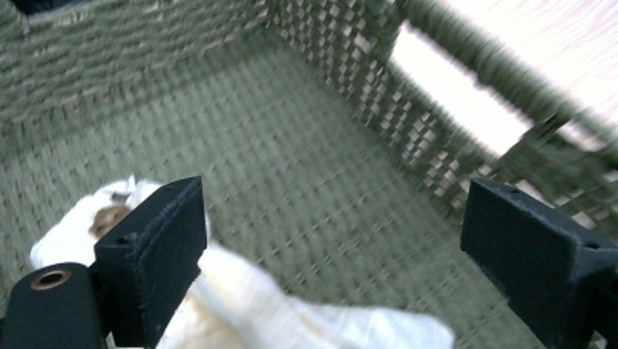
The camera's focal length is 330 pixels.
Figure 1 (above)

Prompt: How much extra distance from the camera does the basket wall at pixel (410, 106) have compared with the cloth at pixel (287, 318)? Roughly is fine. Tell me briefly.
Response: Roughly 3 cm farther from the camera.

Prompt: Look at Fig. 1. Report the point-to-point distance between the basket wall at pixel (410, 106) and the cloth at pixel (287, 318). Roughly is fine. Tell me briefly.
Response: Estimated: 14 cm.

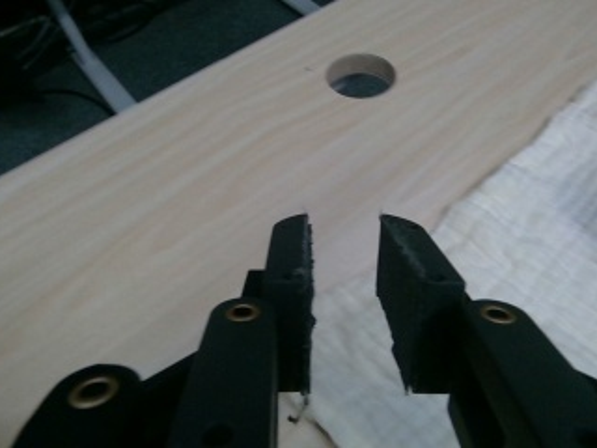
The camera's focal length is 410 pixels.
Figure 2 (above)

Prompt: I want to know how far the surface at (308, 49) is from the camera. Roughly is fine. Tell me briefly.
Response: Roughly 31 cm.

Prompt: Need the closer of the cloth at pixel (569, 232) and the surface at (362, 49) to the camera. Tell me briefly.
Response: The closer one is the cloth at pixel (569, 232).

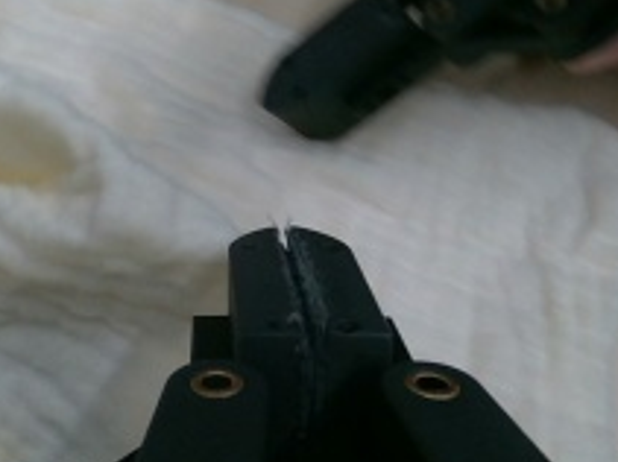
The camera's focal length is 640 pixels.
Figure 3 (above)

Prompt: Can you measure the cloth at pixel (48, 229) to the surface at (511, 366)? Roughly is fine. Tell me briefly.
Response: Roughly 11 cm.

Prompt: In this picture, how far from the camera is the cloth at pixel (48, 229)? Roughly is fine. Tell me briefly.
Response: The cloth at pixel (48, 229) sits about 11 cm away.

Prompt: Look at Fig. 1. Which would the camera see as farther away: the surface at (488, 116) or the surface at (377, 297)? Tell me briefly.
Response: The surface at (488, 116) is the more distant one.

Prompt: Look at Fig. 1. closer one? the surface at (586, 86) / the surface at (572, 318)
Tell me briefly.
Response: That's the surface at (572, 318).

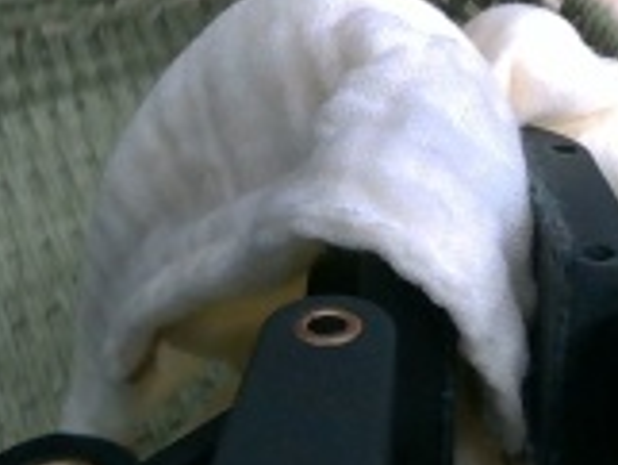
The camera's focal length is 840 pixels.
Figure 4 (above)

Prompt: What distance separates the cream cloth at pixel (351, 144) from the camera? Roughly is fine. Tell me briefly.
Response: The cream cloth at pixel (351, 144) sits about 9 cm away.

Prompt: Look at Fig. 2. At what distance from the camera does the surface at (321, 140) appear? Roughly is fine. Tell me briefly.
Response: Around 26 cm.

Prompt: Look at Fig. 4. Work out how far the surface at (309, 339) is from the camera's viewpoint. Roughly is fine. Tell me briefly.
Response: 7 cm.

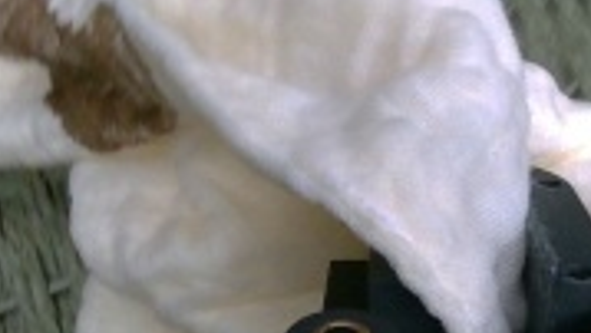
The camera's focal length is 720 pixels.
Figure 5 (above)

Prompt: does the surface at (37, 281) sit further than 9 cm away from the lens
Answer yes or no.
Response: yes

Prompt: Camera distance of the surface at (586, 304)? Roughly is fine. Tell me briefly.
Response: I'd say 7 cm.

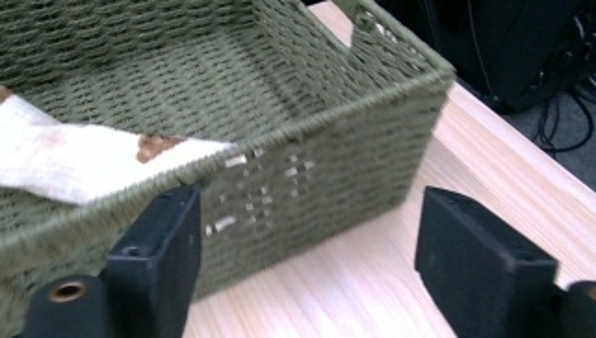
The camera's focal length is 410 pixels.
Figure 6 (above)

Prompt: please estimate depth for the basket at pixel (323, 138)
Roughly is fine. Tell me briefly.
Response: Maybe 20 cm.

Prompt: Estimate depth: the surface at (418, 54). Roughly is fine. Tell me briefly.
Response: Somewhere near 24 cm.

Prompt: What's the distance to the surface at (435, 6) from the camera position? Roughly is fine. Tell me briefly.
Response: The camera is 129 cm from the surface at (435, 6).

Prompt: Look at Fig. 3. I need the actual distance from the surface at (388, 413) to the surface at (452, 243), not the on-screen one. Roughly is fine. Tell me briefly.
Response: ~11 cm

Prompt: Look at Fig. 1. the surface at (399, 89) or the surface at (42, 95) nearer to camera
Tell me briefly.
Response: The surface at (399, 89) is in front.

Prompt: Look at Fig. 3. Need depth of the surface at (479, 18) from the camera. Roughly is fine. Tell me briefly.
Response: It's 14 cm away.

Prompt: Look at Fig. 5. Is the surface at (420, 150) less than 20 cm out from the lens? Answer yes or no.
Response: yes

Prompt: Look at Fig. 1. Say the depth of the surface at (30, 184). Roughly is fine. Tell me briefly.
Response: That's 23 cm.

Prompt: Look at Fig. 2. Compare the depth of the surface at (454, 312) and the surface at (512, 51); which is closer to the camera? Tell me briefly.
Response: The surface at (454, 312), it seems.

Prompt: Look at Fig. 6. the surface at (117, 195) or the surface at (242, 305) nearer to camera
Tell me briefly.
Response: The surface at (117, 195) is nearer.

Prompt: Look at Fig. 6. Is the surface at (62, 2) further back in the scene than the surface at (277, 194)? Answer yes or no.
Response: yes

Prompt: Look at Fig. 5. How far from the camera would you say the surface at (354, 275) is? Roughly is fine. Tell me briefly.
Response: About 9 cm from the camera.

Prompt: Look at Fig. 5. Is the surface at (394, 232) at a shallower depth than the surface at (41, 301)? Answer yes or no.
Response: yes

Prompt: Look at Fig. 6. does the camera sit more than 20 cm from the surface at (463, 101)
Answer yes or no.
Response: yes

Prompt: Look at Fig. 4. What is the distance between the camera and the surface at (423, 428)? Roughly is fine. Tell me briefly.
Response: Maybe 8 cm.

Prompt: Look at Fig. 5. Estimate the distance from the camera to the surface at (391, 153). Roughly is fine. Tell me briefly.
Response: Looks like 9 cm.

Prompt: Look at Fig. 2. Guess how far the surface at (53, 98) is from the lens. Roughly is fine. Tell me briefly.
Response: I'd say 137 cm.

